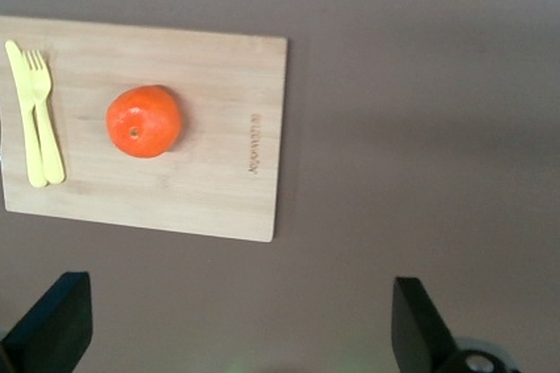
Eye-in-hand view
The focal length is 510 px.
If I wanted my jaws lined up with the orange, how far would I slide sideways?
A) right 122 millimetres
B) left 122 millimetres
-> B
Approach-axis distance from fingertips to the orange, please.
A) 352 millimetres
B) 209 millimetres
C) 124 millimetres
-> A
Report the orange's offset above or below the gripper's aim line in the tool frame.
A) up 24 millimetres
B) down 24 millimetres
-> A
